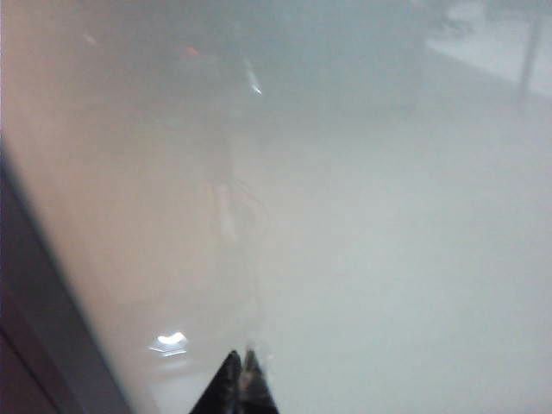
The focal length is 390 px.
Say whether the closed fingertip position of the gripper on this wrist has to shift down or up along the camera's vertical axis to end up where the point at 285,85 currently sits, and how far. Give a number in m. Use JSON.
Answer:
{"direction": "up", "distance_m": 0.125}

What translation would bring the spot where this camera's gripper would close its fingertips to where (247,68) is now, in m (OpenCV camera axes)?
(-0.015, -0.135, 0.184)

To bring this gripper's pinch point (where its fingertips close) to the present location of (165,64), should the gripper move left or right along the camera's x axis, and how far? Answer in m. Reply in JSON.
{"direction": "left", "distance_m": 0.072}

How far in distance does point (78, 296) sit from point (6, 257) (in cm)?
7.4

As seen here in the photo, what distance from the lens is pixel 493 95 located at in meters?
0.30

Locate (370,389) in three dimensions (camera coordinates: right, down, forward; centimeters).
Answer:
(10.4, 21.3, 45.7)

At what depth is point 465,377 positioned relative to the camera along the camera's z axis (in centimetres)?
45.8

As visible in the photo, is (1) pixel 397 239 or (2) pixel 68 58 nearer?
(2) pixel 68 58

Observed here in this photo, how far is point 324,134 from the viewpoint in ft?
1.01

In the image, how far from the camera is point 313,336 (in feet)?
1.35

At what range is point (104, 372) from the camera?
0.41 m

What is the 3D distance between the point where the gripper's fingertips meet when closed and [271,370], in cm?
36.4

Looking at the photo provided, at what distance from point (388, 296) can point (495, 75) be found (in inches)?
8.59

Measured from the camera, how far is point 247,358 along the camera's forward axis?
419 millimetres

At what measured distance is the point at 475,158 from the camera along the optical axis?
12.84 inches

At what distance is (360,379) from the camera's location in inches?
17.67

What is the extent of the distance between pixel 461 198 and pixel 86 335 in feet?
1.24

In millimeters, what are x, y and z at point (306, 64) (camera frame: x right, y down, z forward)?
(18, -101, 281)

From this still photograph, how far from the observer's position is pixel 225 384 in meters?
0.08

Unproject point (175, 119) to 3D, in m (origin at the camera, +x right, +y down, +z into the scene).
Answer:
(-0.079, -0.065, 0.294)

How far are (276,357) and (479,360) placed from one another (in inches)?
9.10

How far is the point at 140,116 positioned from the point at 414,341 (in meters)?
0.35

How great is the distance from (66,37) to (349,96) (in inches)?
7.86
